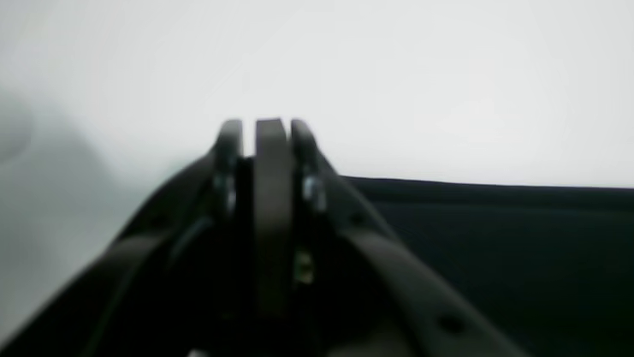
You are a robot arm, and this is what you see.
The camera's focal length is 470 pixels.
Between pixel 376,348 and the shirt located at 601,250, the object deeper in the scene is the shirt located at 601,250.
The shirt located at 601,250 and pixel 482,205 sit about 5 cm from each other.
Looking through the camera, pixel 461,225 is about 22 cm away.
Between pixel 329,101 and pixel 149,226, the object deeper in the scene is pixel 329,101.
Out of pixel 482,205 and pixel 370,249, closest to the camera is pixel 370,249.
